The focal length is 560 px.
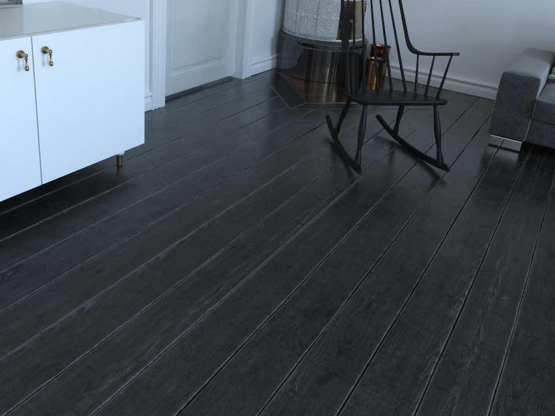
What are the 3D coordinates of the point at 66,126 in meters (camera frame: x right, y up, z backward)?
(-0.88, 0.34, -2.28)

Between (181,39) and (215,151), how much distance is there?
3.55 ft

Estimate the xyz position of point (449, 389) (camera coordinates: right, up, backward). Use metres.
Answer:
(0.49, -0.52, -1.68)

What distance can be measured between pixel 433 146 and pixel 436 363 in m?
1.88

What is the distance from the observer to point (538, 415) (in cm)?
163

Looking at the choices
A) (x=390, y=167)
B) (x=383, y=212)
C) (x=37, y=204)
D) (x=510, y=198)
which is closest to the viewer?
(x=37, y=204)

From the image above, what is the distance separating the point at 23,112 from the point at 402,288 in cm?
156

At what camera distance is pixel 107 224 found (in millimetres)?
2292

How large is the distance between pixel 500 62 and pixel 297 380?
3575 mm

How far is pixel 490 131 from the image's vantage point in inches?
136

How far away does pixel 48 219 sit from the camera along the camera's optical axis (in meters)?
2.29

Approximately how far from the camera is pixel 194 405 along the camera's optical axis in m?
1.55

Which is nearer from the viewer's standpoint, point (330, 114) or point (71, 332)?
point (71, 332)

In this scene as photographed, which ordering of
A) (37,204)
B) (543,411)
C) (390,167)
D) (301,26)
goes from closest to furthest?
(543,411), (37,204), (390,167), (301,26)

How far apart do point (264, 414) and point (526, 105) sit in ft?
8.48

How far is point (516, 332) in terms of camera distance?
193 cm

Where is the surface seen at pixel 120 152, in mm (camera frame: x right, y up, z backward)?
(-742, 264, -2620)

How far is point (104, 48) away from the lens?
2.31 meters

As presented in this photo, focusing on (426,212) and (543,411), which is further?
(426,212)

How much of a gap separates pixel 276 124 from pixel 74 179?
135cm

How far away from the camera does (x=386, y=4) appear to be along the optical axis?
15.1ft

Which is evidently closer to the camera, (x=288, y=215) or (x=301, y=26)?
(x=288, y=215)

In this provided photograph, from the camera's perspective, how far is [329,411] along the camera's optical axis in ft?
5.18
